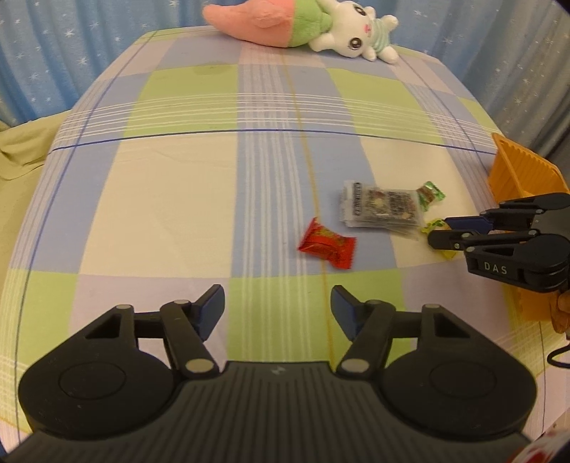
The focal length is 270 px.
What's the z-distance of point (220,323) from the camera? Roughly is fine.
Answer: 191 millimeters
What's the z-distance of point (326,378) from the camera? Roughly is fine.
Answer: 56 millimeters
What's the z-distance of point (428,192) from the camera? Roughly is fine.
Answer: 256 millimeters
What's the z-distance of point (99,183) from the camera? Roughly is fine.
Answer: 245 millimeters
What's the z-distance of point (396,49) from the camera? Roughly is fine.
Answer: 512 millimeters
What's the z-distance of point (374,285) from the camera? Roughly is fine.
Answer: 215 millimeters
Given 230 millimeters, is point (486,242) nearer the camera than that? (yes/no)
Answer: Yes
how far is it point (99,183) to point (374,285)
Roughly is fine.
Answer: 300 millimeters
